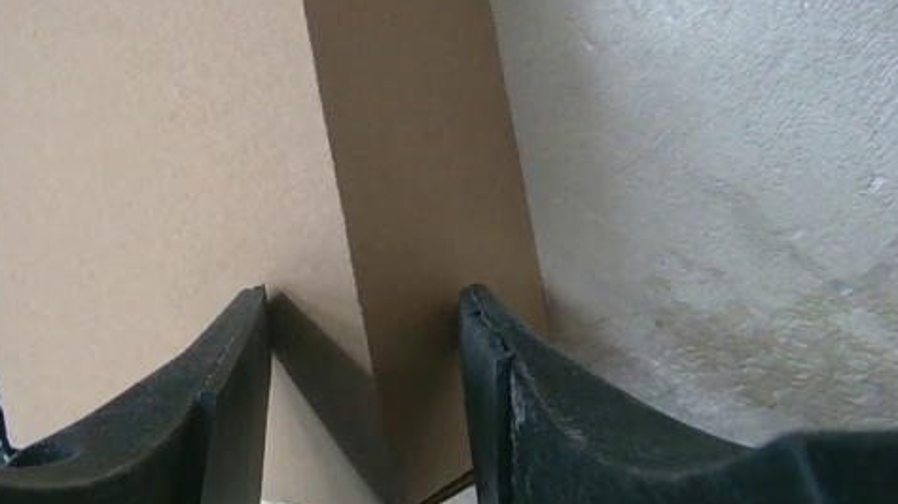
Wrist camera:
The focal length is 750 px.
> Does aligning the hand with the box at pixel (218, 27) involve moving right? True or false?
False
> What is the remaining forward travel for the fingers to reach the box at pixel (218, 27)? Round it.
Around 0.04 metres to go.
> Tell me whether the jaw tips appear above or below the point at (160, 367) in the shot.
In the shot, the jaw tips are above the point at (160, 367).
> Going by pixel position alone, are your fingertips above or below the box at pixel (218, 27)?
In the photo, the fingertips are below the box at pixel (218, 27).
